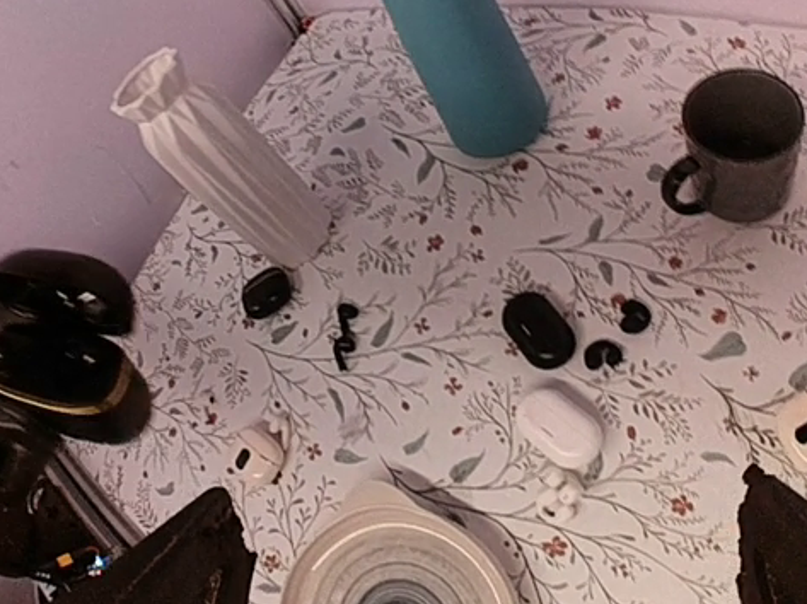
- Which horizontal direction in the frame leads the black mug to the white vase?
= left
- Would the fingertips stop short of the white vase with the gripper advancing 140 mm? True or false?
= true
